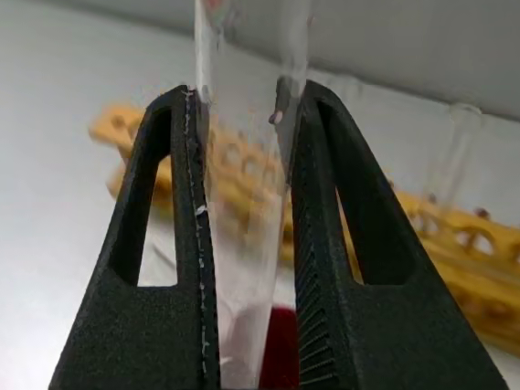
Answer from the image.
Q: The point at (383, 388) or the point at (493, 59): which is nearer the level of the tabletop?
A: point at (493, 59)
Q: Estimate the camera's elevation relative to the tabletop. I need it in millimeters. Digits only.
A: 399
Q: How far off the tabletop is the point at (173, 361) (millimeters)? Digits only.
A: 320
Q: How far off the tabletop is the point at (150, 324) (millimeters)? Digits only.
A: 319
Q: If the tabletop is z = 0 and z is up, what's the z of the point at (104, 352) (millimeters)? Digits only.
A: 321
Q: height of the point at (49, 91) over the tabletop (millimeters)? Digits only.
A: 0
